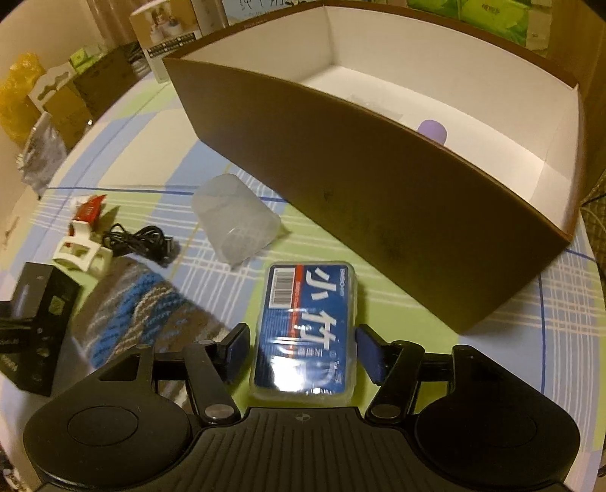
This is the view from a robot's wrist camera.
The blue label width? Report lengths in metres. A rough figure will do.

0.04

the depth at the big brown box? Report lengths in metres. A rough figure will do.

0.14

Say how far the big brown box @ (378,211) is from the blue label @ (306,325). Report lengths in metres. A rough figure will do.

0.07

